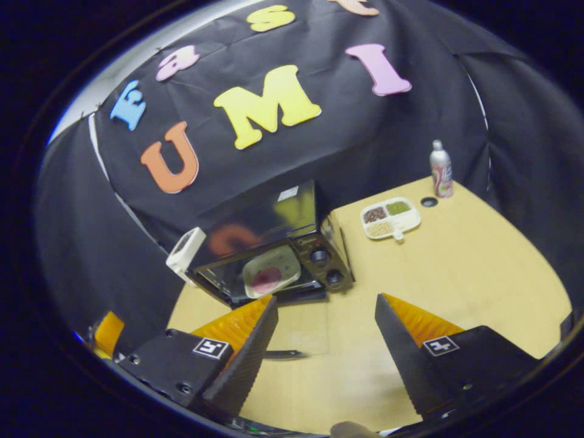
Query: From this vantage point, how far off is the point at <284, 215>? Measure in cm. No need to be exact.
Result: The point at <284, 215> appears at a camera distance of 38 centimeters.
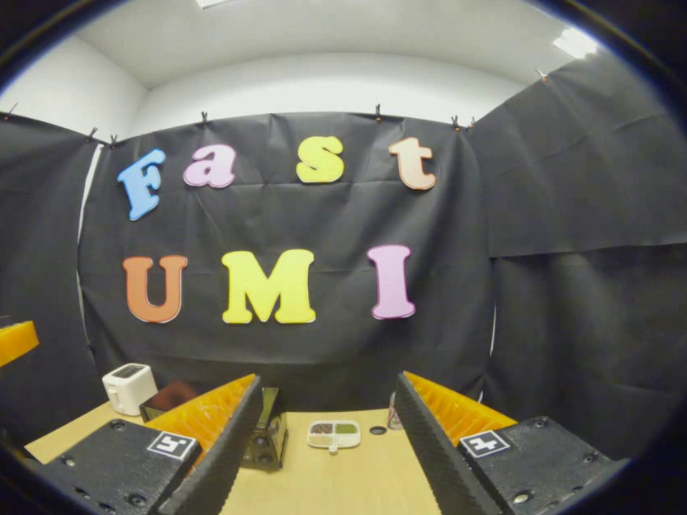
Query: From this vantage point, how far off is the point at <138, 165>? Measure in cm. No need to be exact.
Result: The point at <138, 165> appears at a camera distance of 95 centimeters.
